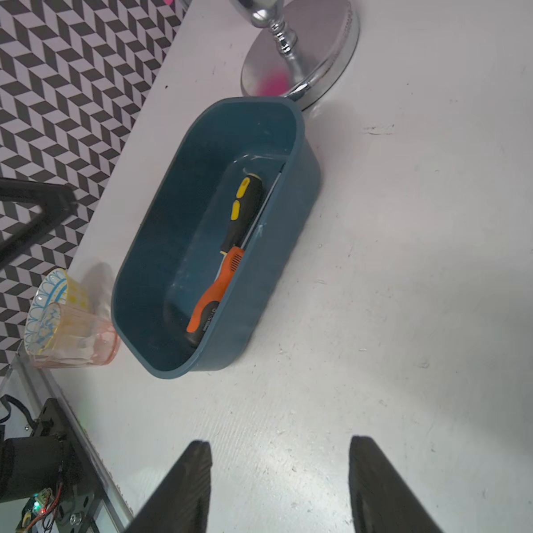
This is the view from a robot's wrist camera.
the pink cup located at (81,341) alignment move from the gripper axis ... 0.219 meters to the left; 0.133 meters down.
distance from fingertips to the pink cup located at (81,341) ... 0.339 meters.
